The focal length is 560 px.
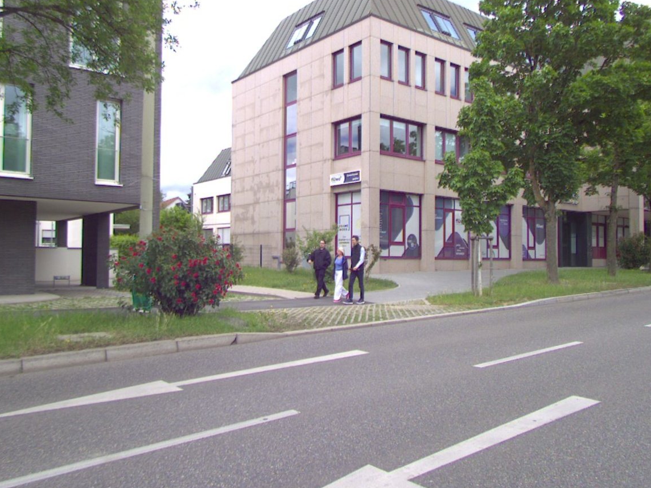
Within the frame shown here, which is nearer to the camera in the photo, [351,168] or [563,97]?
[563,97]

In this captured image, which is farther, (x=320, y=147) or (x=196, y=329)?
(x=320, y=147)

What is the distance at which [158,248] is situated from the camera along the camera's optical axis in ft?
29.6

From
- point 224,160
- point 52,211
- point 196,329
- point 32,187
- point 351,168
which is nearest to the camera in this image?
point 196,329

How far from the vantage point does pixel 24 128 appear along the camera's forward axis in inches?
639

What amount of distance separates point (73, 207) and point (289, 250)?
29.0 feet

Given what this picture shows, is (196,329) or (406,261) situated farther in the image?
(406,261)

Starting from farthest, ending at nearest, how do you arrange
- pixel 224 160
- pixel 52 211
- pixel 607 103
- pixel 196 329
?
pixel 224 160 → pixel 52 211 → pixel 607 103 → pixel 196 329

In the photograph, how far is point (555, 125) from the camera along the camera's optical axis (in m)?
19.6

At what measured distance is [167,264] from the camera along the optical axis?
8.85 meters

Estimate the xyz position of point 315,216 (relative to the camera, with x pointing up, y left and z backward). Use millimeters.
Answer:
(1320, 530, -27785)

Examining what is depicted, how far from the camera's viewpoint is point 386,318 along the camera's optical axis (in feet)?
35.2

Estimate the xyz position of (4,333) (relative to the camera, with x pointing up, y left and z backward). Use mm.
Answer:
(-1103, 4121, -6978)

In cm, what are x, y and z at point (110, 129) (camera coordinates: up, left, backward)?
(356, 701, -1784)

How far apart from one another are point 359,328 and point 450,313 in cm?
302

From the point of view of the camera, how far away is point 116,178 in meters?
17.8

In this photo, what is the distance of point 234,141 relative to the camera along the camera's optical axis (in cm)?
3406

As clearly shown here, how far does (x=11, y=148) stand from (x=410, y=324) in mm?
12665

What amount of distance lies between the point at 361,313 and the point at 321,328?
288 cm

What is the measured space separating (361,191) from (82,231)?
485 inches

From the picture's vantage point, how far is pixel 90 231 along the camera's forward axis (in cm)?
2275

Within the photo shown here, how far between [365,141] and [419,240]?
216 inches

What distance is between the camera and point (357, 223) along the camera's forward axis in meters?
26.1
